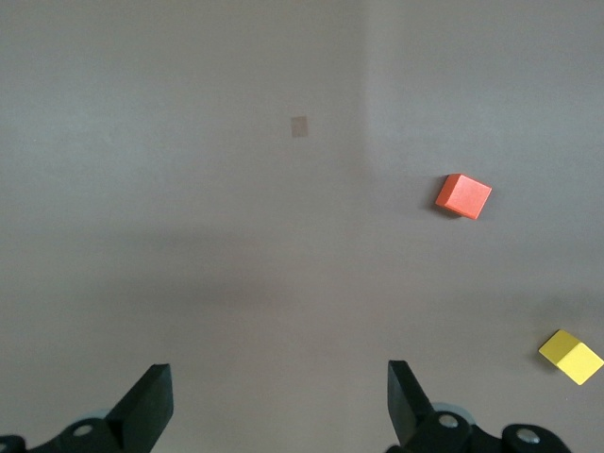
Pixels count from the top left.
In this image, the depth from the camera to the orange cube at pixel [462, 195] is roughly 19.7 inches.
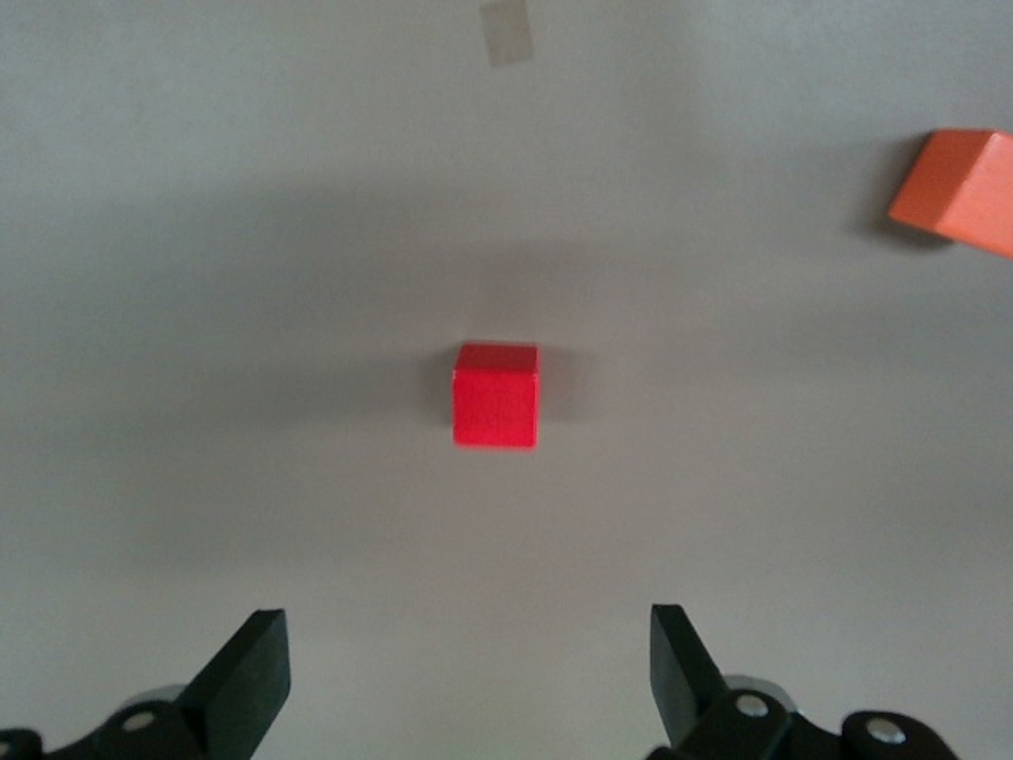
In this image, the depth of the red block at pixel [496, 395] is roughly 13.7 inches.
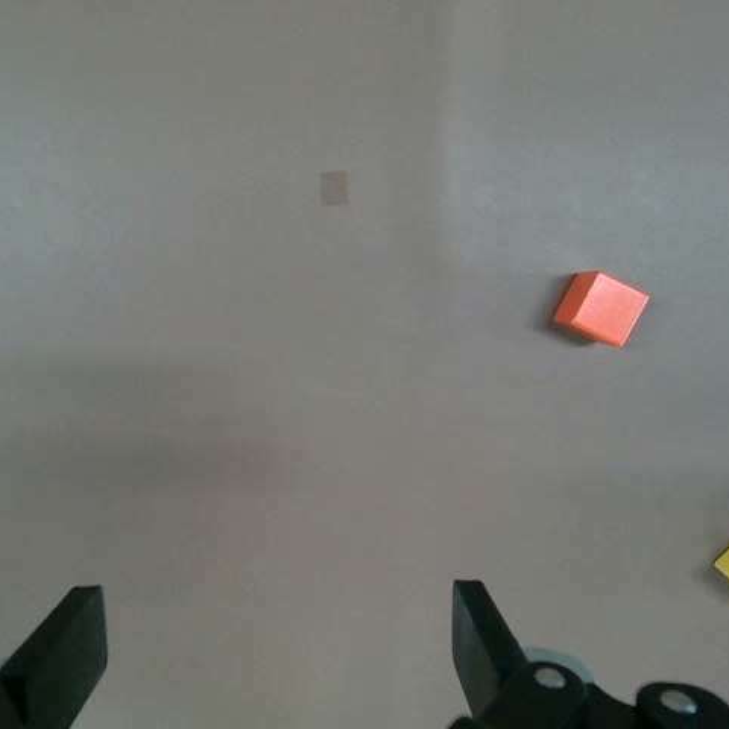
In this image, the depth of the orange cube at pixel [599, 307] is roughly 19.3 inches.
